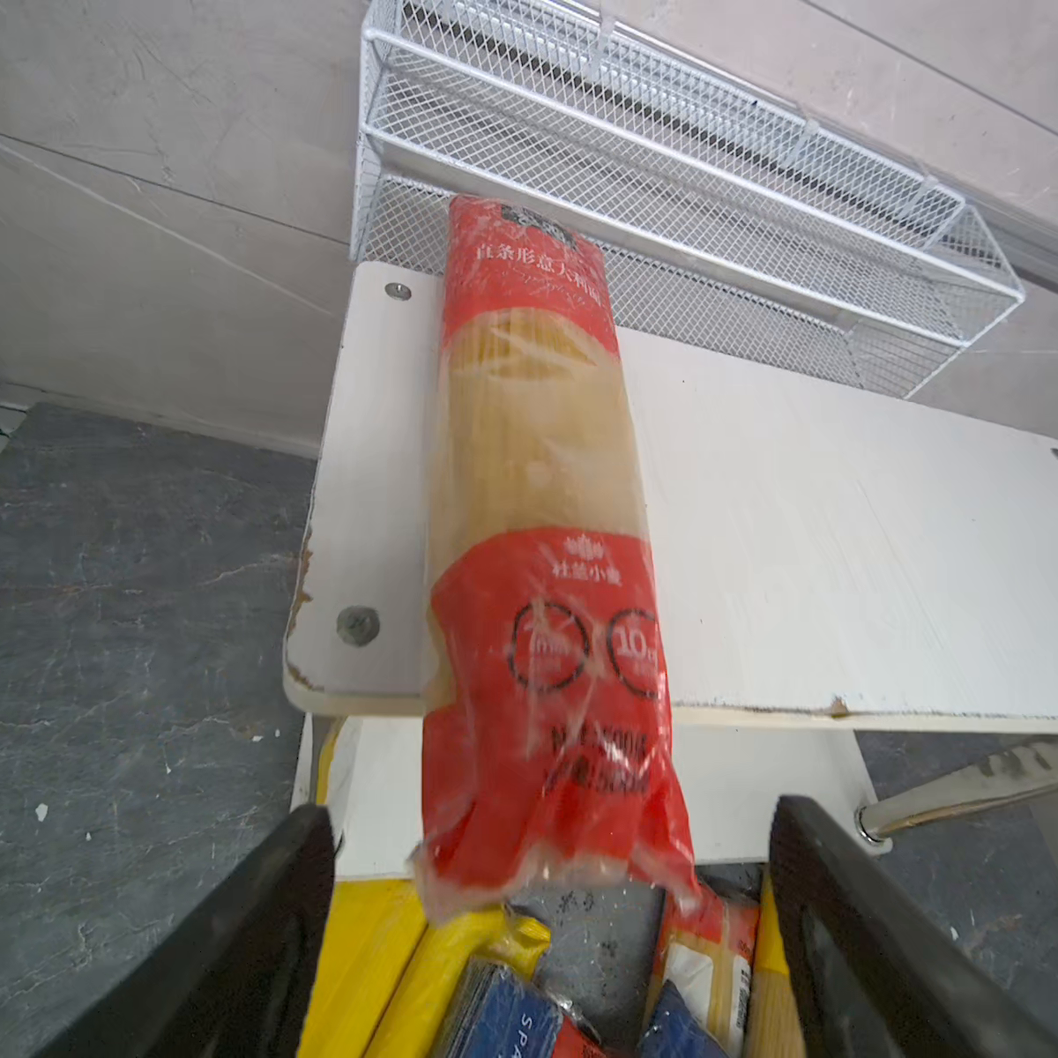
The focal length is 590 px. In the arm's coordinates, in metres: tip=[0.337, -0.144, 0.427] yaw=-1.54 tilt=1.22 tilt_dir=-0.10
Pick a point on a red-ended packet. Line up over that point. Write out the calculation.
Red-ended packet: at (553, 799)
Going straight down, the gripper lands at: (487, 897)
Offset right in the picture ≈ 0.010 m
Offset up in the picture ≈ 0.015 m
Picture right, in the arm's axes = (cos(yaw), sin(yaw)) = (cos(-1.54), sin(-1.54)) = (0.031, -1.000)
Picture up, in the arm's axes = (-sin(yaw), cos(yaw)) = (1.000, 0.031)
Move = offset right × picture right + offset up × picture up = 0.010 × (0.031, -1.000) + 0.015 × (1.000, 0.031) = (0.015, -0.010) m
Target = tip + move = (0.337, -0.144) + (0.015, -0.010) = (0.352, -0.154) m
Length of the move = √(0.015² + (-0.010)²) = 0.018 m
Already lined up (within 0.02 m)? 0.018 < 0.02, so yes
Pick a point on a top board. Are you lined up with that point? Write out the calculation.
Top board: at (905, 575)
Going straight down, the gripper lands at: (487, 897)
Offset right in the picture ≈ 0.201 m
Offset up in the picture ≈ 0.136 m
Picture right, in the arm's axes = (cos(yaw), sin(yaw)) = (cos(-1.54), sin(-1.54)) = (0.031, -1.000)
Picture up, in the arm's axes = (-sin(yaw), cos(yaw)) = (1.000, 0.031)
Move = offset right × picture right + offset up × picture up = 0.201 × (0.031, -1.000) + 0.136 × (1.000, 0.031) = (0.142, -0.197) m
Target = tip + move = (0.337, -0.144) + (0.142, -0.197) = (0.479, -0.341) m
Length of the move = √(0.142² + (-0.197)²) = 0.243 m
Lined up (within 0.02 m)? 0.243 ≥ 0.02, so no
